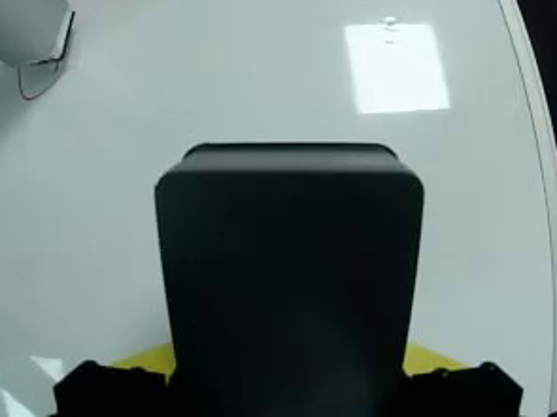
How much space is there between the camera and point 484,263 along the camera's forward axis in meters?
0.220

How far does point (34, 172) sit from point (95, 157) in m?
0.047

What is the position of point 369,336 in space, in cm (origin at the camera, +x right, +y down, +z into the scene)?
(1.9, 2.7, 7.8)

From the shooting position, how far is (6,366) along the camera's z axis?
0.215 metres

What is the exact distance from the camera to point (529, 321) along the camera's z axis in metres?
0.217

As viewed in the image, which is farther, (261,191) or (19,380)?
(19,380)

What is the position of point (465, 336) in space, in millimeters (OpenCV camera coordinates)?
(115, 80, 217)

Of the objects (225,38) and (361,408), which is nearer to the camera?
(361,408)

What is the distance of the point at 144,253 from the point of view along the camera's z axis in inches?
8.67

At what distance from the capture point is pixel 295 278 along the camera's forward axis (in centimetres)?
7.5

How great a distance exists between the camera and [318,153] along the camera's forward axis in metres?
0.082

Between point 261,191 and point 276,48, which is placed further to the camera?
point 276,48

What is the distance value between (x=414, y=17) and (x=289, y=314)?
22.9 centimetres

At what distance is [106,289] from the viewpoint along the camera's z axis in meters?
0.219

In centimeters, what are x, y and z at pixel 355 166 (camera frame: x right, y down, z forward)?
(1.4, -0.8, 7.2)

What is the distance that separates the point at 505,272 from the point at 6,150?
1.109ft

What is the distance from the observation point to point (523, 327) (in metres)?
0.217

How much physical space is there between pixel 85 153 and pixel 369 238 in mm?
207

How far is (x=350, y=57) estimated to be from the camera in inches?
8.95

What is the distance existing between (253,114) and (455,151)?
0.124 meters

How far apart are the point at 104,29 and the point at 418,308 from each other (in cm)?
26.7
